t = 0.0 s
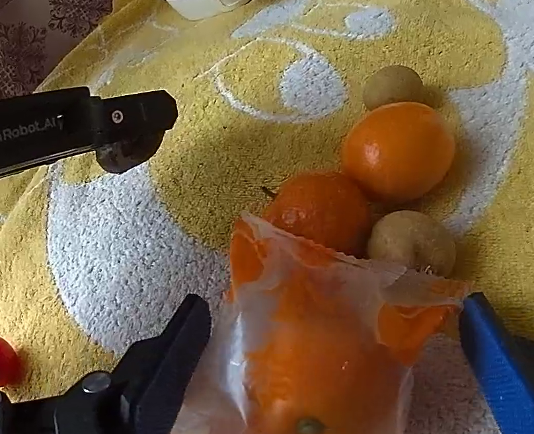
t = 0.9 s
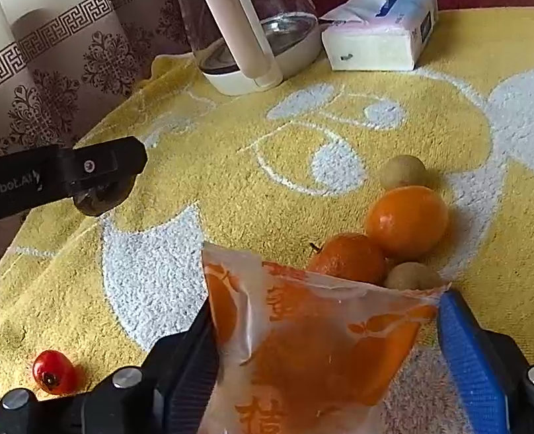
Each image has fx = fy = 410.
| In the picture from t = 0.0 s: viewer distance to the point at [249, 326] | 3.7 inches |
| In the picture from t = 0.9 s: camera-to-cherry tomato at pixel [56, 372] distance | 8.5 inches |
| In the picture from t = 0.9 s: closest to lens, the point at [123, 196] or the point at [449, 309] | The point at [449, 309] |
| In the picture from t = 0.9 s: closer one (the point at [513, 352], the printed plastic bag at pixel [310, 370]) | The point at [513, 352] |
